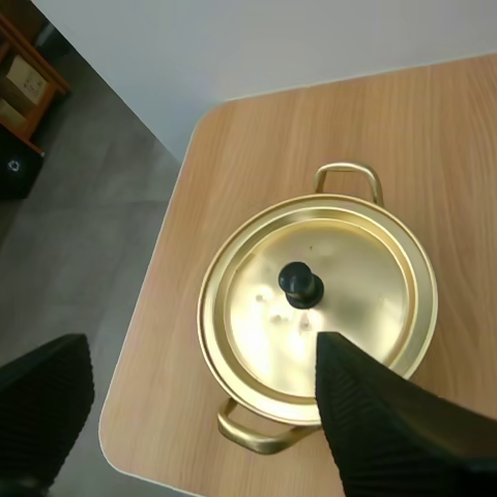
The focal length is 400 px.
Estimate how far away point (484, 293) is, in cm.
30.3
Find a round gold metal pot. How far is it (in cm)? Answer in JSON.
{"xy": [323, 261], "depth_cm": 28.8}
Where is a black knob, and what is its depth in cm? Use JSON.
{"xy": [302, 287], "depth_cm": 25.2}
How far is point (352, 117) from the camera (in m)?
0.44
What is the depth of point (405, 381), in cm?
8.0
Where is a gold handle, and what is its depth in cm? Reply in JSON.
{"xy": [339, 166], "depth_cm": 30.1}
